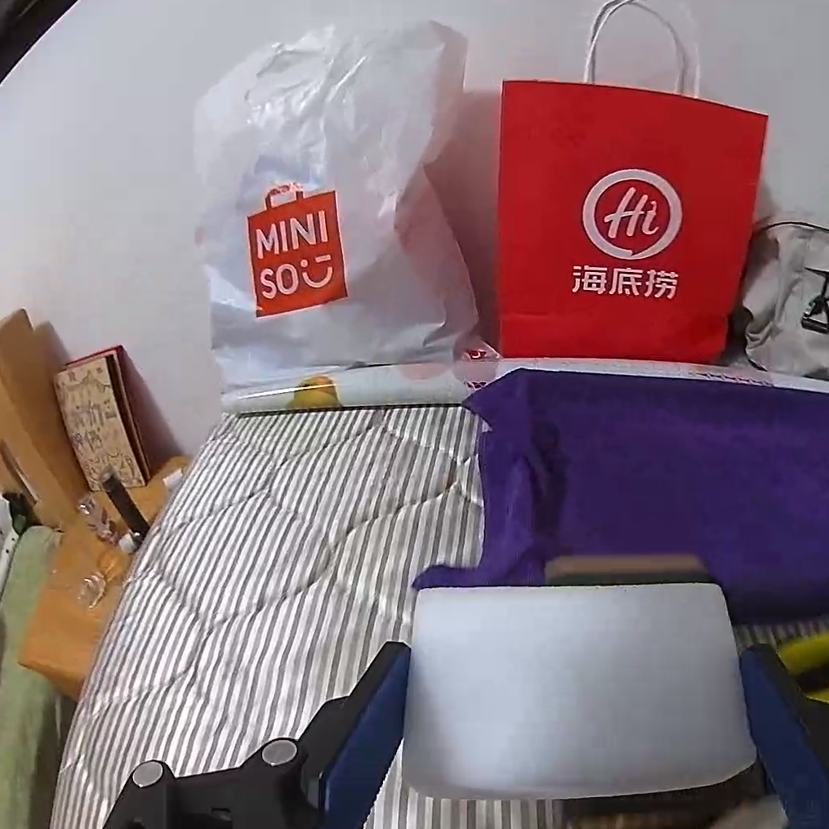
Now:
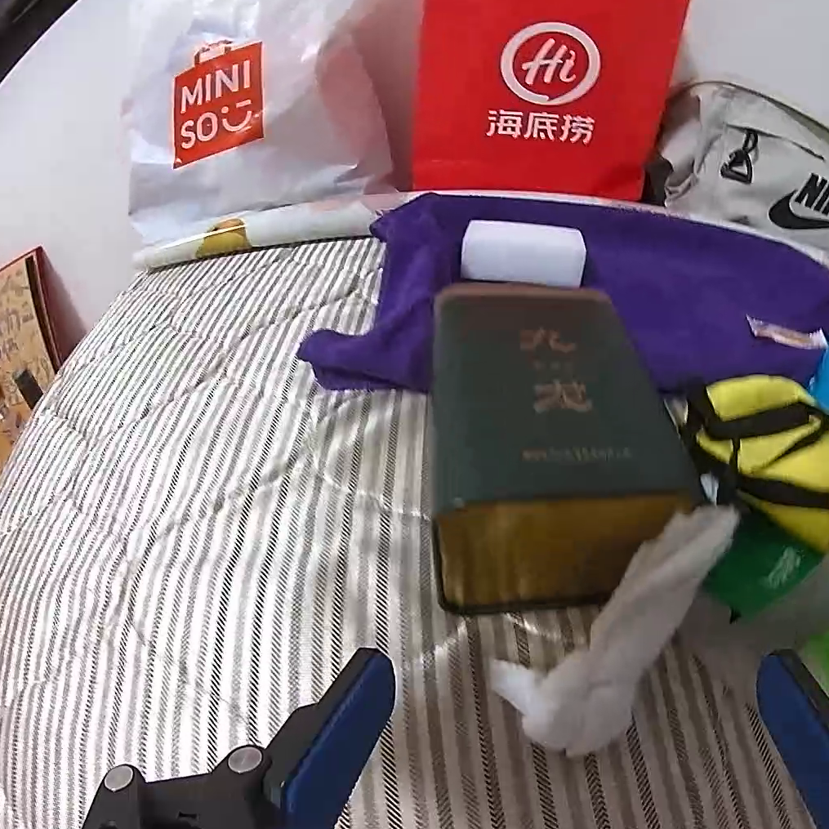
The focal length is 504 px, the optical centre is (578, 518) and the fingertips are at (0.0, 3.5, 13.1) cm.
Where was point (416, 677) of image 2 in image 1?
out of view
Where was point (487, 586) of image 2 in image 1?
[591, 824]
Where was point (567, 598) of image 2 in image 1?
out of view
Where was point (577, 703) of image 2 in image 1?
out of view
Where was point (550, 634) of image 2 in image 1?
out of view
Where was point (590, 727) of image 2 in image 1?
out of view
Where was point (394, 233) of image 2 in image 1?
[488, 418]
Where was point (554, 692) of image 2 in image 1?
out of view
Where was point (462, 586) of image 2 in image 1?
[572, 824]
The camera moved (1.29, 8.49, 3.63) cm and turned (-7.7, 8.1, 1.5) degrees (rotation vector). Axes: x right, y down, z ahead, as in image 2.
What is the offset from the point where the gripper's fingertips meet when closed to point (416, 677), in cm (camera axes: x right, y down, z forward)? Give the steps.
In image 1: out of view, so can't triangulate
Depth ≈ 15.4 cm
Right of the camera ≈ -5.3 cm
Down from the camera ≈ 5.2 cm
Offset = (right, down, depth) - fingertips = (-5.3, 5.2, 15.4) - (0.0, 3.5, 13.1) = (-5.3, 1.7, 2.3) cm
Would the fingertips close on that exact spot? no
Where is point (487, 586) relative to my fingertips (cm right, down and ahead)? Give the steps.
In image 1: (591, 824)
Lens distortion: too large to triangulate
Depth ≈ 15.8 cm
Right of the camera = (x - centre x) × depth / focal length = (487 - 578) × 15.8 / 504 = -2.9 cm
Down from the camera = (y - centre y) × depth / focal length = (586 - 518) × 15.8 / 504 = 2.1 cm
Offset = (right, down, depth) - fingertips = (-2.9, 2.1, 15.8) - (0.0, 3.5, 13.1) = (-2.9, -1.4, 2.7) cm
Would the fingertips close on that exact spot? no
